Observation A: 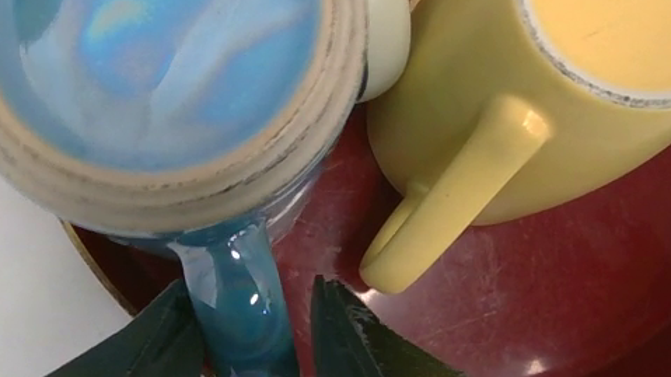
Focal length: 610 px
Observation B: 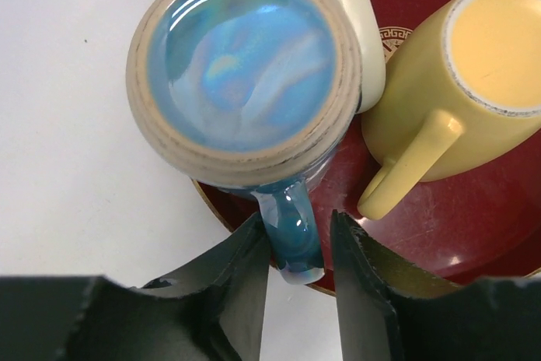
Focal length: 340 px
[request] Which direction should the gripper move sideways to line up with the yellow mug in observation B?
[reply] Right.
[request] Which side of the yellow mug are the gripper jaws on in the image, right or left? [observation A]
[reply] Left.
